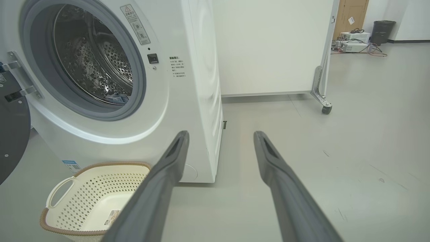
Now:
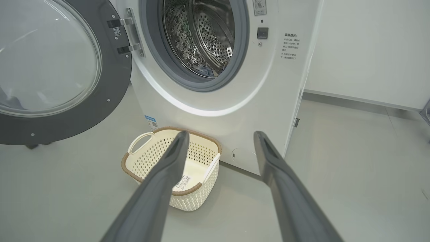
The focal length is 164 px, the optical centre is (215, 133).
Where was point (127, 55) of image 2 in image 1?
[20, 101]
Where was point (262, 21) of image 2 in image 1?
[149, 48]
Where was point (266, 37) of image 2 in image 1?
[157, 62]
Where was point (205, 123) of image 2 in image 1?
[131, 149]
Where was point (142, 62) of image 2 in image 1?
[42, 104]
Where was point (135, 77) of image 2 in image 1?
[38, 121]
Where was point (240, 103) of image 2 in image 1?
[157, 122]
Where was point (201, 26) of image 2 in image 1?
[109, 54]
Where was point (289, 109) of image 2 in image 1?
[198, 117]
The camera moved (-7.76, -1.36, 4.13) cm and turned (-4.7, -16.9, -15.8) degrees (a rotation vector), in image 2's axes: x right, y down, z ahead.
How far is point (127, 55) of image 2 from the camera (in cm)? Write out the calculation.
In image 1: (20, 101)
Lens distortion: too large to triangulate
Depth ≈ 51.2 cm
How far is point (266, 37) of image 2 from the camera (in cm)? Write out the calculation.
In image 1: (157, 62)
Lens distortion: small
With the camera's turn undone = (157, 62) rotated by (4.7, 16.9, 15.8) degrees = (229, 42)
Disparity in x = 229 - 266 = -37 px
Pixels from centre = 229 - 215 = 14 px
Depth = (focal length × move right - pixels from centre × move ahead) / disparity = (164 × (-7.76) - 14 × 4.13) / (-37) = (-1272.64 - 57.82) / (-37) = -1330.46 / (-37) = 36.0 cm
